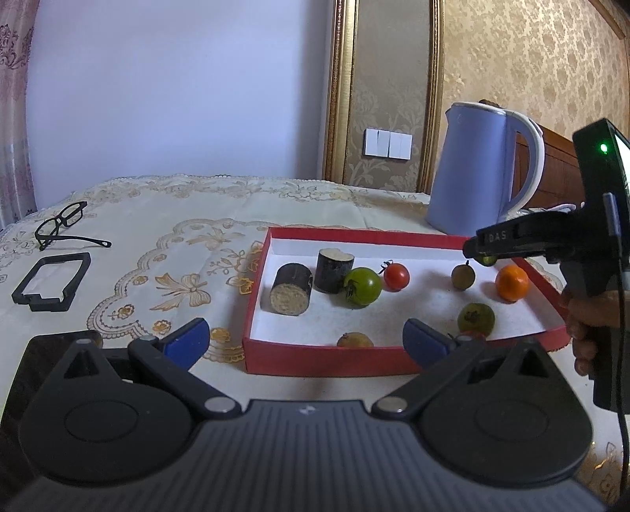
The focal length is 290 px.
- estimated width of the green tomato located at column 363, row 286 (cm): 3.6
- the red tomato located at column 396, row 276 vs the red-walled box located at column 319, row 360 farther: red tomato
- spatial distance the red-walled box located at column 319, row 360 to the orange fruit located at column 511, row 282 (cm): 24.0
